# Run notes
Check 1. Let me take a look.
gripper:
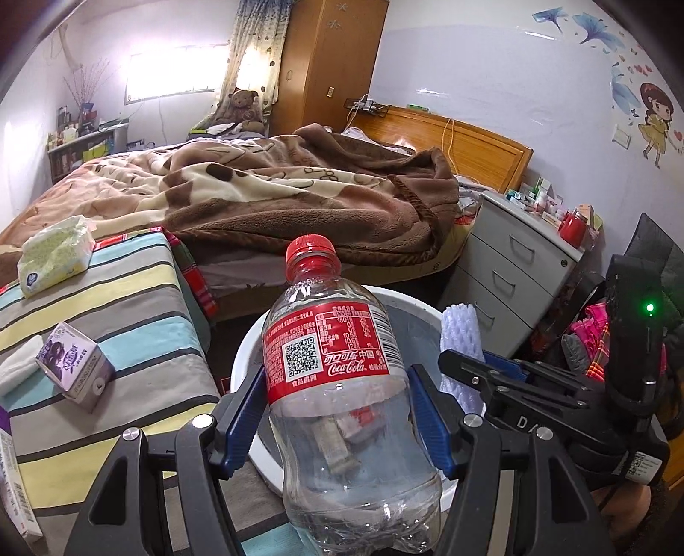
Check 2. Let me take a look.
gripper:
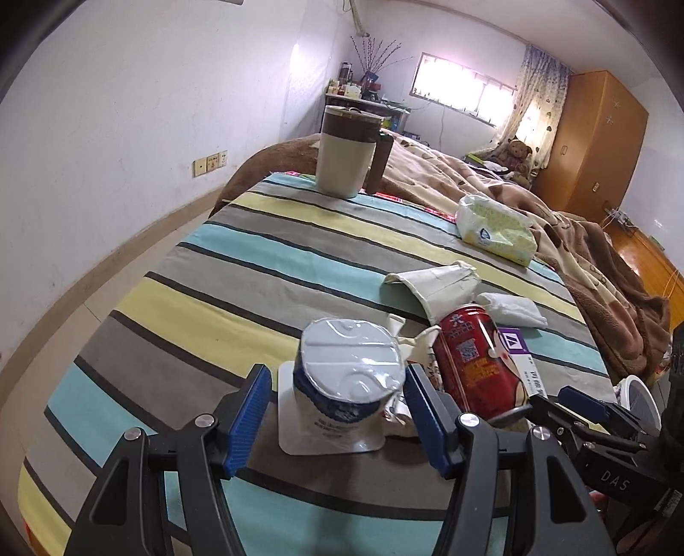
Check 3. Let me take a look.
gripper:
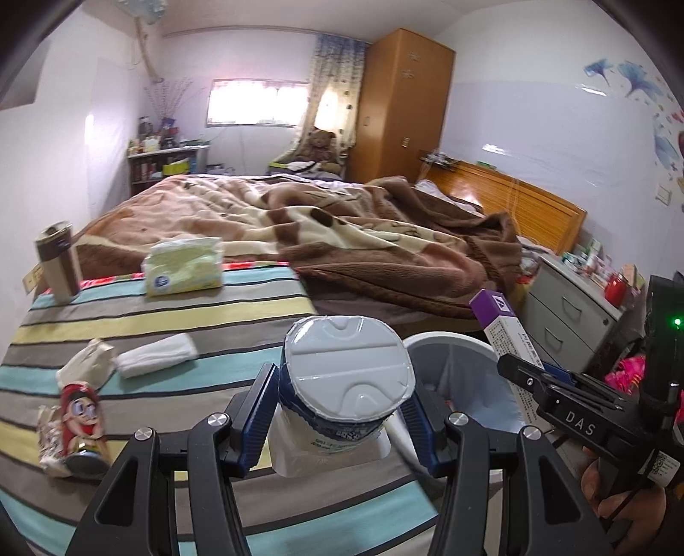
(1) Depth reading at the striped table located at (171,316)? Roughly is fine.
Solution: 32 centimeters
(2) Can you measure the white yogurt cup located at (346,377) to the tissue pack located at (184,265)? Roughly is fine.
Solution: 38 centimeters
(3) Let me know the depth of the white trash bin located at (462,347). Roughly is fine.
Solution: 37 centimeters
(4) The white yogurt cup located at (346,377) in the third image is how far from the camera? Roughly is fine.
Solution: 9 centimeters
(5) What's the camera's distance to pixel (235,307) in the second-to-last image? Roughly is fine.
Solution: 19 centimeters
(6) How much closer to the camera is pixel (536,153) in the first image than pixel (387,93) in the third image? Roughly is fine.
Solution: 76 centimeters
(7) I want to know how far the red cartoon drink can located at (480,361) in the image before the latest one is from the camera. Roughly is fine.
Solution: 14 centimeters
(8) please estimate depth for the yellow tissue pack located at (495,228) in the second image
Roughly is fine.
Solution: 35 centimeters
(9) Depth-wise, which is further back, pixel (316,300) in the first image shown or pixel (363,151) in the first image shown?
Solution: Pixel (363,151) in the first image shown
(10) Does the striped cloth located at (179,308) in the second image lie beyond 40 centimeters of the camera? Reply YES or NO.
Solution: NO
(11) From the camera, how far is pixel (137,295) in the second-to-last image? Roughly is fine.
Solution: 17 centimeters
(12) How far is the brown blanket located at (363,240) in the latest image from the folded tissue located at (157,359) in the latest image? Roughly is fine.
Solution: 65 centimeters
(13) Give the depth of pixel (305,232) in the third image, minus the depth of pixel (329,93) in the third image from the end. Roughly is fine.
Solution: -81 centimeters
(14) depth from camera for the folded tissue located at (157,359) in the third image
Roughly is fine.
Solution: 23 centimeters
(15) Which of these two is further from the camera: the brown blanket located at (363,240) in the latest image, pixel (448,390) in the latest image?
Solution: The brown blanket located at (363,240) in the latest image
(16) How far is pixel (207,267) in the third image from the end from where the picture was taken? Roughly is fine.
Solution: 44 centimeters
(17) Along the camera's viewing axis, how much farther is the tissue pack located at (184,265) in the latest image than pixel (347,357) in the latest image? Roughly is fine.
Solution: 27 centimeters
